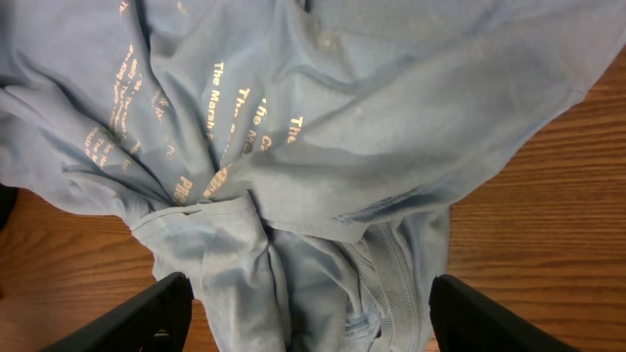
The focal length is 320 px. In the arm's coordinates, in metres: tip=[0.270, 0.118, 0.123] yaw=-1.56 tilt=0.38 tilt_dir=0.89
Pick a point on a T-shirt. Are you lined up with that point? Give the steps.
T-shirt: at (279, 127)
Where the gripper would land: (364, 195)
Offset right in the image ≈ -0.066 m
Offset up in the image ≈ 0.042 m
Image right, in the arm's axes = (cos(yaw), sin(yaw)) = (cos(-1.56), sin(-1.56)) = (0.011, -1.000)
Image up, in the arm's axes = (-sin(yaw), cos(yaw)) = (1.000, 0.011)
Move = offset right · image right + offset up · image up = -0.066 · (0.011, -1.000) + 0.042 · (1.000, 0.011) = (0.041, 0.066) m
Target = tip + move = (0.270, 0.118) + (0.041, 0.066) = (0.311, 0.184) m
Length of the move = √(0.041² + 0.066²) = 0.078 m
Lined up (within 0.02 m)? 0.078 ≥ 0.02, so no
